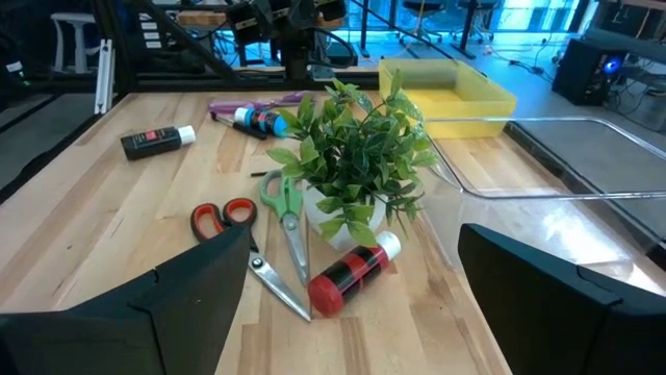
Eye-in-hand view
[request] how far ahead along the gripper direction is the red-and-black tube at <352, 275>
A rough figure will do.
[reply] 6 in
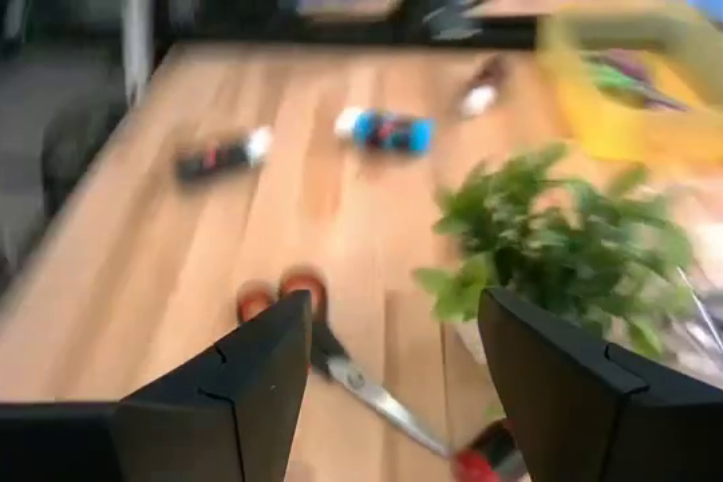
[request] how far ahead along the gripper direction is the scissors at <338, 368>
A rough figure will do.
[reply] 7 in
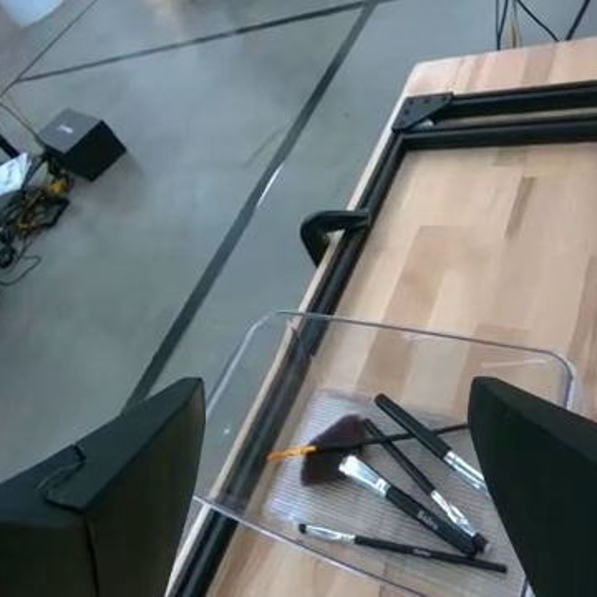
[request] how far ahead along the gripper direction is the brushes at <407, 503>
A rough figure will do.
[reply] 9 in
